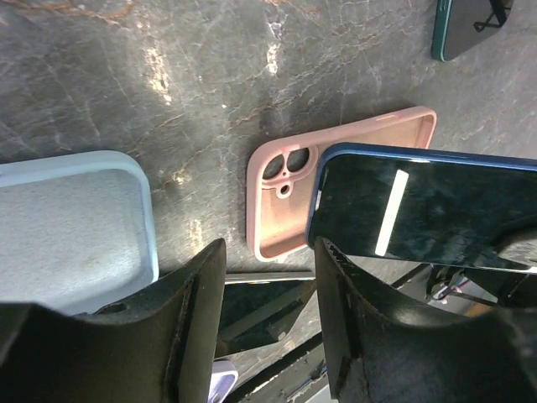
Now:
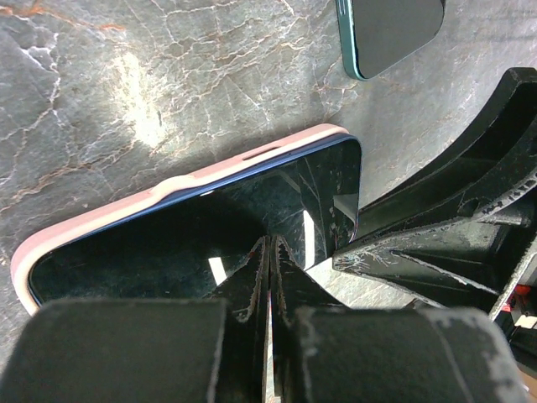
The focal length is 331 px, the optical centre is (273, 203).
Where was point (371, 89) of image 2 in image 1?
[444, 69]
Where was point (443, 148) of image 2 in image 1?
[482, 124]
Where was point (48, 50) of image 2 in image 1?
[280, 25]
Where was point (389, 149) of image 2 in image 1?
[445, 120]
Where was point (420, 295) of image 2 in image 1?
hidden
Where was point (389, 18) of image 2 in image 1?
[471, 14]
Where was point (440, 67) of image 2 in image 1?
[494, 55]
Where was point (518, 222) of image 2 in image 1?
out of view
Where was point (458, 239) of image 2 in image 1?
hidden
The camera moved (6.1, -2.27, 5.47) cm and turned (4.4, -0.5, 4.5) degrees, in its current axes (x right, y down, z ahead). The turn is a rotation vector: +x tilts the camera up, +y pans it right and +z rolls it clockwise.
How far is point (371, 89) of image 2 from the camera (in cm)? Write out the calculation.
Same point in image 1: (444, 69)
Lens distortion: small
With the camera's turn undone = (444, 69) rotated by (-4.4, 0.5, -4.5) degrees = (433, 85)
Parallax in x = 433 − 371 = 62 px
Pixels from centre = 433 − 273 = 160 px
Depth = (focal length × move right − pixels from centre × move ahead) ÷ parallax = (331 × 6.1 − 160 × 5.47) ÷ 62 = (2019.1 − 875.2) ÷ 62 = 1143.9 ÷ 62 = 18.5 cm
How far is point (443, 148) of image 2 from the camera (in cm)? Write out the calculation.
Same point in image 1: (482, 124)
Lens distortion: small
With the camera's turn undone = (482, 124) rotated by (-4.4, 0.5, -4.5) degrees = (477, 134)
Parallax in x = 477 − 443 = 34 px
Pixels from centre = 477 − 273 = 204 px
Depth = (focal length × move right − pixels from centre × move ahead) ÷ parallax = (331 × 6.1 − 204 × 5.47) ÷ 34 = (2019.1 − 1115.88) ÷ 34 = 903.22 ÷ 34 = 26.6 cm
